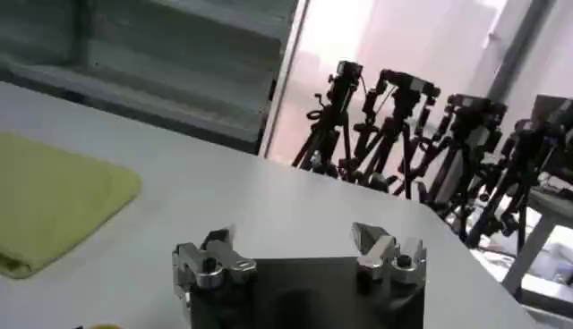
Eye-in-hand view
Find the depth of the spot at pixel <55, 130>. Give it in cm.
46.3 cm.

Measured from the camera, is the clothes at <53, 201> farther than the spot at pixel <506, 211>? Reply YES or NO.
NO.

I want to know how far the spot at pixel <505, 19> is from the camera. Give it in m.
1.444 m.

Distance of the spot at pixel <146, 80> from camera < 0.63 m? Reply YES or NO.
NO.

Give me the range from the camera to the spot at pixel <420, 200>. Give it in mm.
1358 mm.

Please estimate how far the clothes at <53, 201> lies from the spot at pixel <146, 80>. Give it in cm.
122.0 cm.

